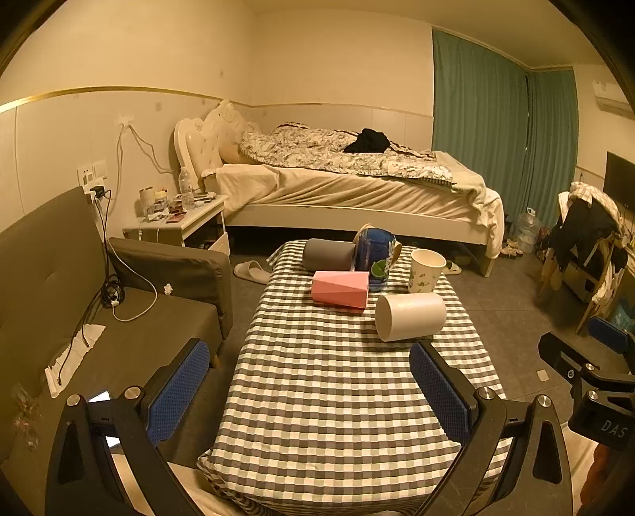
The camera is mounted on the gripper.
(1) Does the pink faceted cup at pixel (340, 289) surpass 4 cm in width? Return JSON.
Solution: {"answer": true}
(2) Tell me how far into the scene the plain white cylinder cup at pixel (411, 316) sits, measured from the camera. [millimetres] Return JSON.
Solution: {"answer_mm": 325}
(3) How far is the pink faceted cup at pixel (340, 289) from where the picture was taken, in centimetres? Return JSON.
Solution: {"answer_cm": 40.0}
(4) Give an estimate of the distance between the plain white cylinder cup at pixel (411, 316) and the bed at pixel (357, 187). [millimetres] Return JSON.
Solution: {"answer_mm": 1099}
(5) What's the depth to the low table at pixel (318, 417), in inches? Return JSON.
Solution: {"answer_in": 10.0}
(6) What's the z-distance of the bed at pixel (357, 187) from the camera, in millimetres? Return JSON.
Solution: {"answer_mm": 1278}
